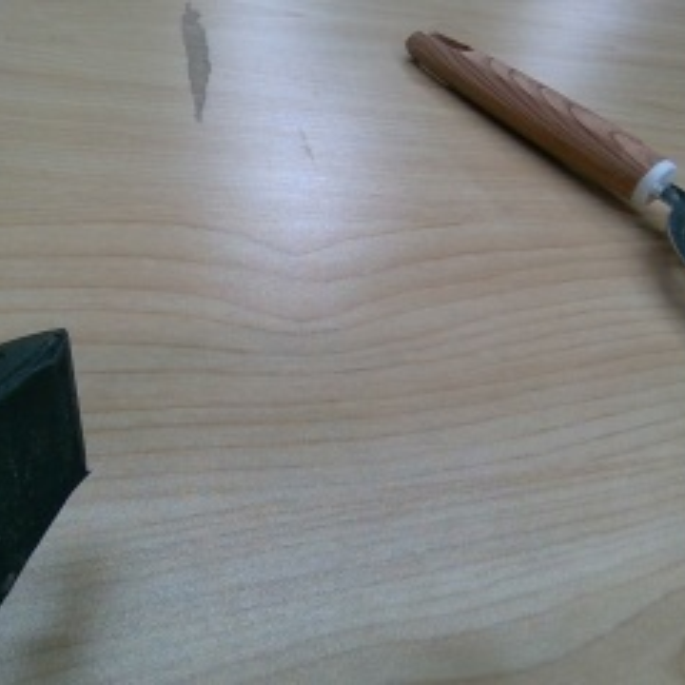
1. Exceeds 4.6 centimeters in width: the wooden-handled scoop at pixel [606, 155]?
no
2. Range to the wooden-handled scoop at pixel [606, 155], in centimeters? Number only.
21.4
